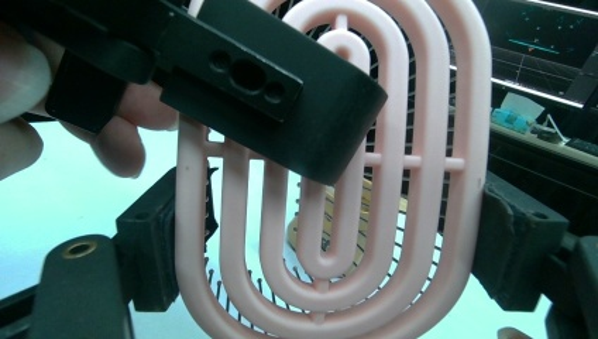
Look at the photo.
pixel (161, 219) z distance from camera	6.3 centimetres
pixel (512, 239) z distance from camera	6.3 centimetres
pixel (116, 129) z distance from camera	9.7 centimetres
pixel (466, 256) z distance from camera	7.3 centimetres
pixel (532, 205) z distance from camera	6.7 centimetres
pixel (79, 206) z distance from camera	28.5 centimetres
